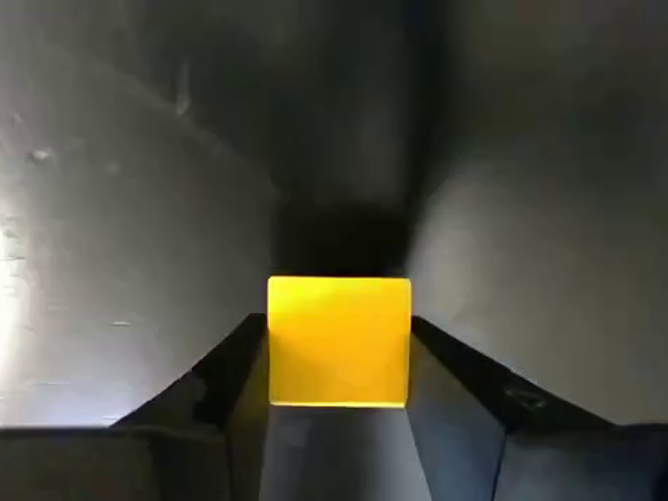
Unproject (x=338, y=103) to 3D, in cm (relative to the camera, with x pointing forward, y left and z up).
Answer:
(9.3, -0.1, 3.0)

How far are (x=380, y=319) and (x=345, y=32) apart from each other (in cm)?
5.8

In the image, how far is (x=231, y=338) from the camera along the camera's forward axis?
8.9 centimetres

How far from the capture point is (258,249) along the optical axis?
112 mm

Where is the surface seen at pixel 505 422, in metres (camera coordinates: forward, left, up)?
(0.062, -0.023, -0.023)

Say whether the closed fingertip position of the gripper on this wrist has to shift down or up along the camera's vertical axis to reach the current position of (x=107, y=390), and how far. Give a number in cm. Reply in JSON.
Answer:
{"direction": "down", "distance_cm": 2.6}

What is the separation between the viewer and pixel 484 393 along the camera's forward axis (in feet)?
0.229

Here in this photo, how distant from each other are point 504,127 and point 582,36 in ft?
0.065

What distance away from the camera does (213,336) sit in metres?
0.129

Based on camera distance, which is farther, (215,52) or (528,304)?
(528,304)

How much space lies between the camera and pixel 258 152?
99mm

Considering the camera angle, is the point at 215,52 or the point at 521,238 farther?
the point at 521,238

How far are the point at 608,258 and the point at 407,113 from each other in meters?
0.059

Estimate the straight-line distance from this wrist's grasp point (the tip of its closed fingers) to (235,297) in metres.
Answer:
0.030

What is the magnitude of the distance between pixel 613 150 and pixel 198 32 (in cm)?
8.7

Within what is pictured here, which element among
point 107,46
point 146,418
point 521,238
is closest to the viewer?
point 146,418

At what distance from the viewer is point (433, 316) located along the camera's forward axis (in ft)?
0.398

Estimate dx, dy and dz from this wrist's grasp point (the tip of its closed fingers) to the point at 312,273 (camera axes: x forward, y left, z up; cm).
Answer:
(0.7, 0.7, 1.4)

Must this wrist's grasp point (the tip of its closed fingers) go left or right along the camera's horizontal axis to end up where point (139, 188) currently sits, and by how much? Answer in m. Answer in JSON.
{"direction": "left", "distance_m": 0.046}

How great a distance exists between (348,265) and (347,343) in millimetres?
25

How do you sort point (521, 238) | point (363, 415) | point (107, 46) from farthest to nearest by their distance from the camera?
point (363, 415), point (521, 238), point (107, 46)

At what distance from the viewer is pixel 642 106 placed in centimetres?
9.2

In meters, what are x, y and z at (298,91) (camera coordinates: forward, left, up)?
(0.093, 0.008, 0.033)

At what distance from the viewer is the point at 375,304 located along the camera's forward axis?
0.096 metres

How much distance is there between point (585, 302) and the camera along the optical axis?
118 millimetres

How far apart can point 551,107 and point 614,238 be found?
35mm
